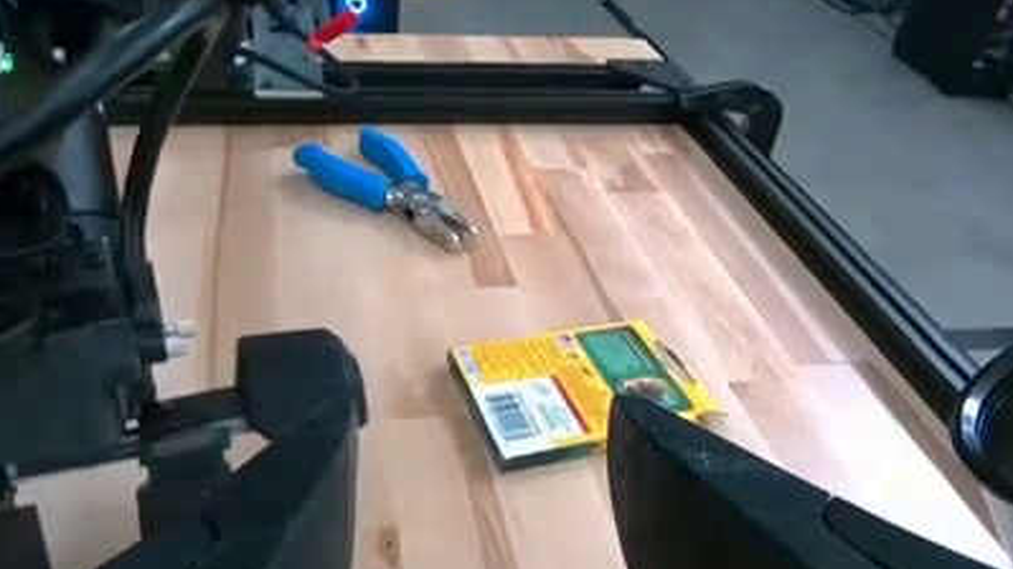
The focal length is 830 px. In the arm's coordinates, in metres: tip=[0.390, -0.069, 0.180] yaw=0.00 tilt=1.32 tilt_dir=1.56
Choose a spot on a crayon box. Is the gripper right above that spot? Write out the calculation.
Crayon box: at (580, 389)
Spot straight below the gripper: below the picture
Gap right in the picture ≈ 0.071 m
Gap up in the picture ≈ 0.218 m
Picture right, in the arm's axes = (cos(yaw), sin(yaw)) = (cos(0.00), sin(0.00)) = (1.000, 0.000)
Picture up, in the arm's axes = (-sin(yaw), cos(yaw)) = (0.000, 1.000)
Move = gap right × picture right + gap up × picture up = 0.071 × (1.000, 0.000) + 0.218 × (0.000, 1.000) = (0.071, 0.218) m
Goal = tip + move = (0.390, -0.069) + (0.071, 0.218) = (0.461, 0.149) m
Distance to move = √(0.071² + 0.218²) = 0.229 m
Lined up (within 0.02 m)? 0.229 ≥ 0.02, so no
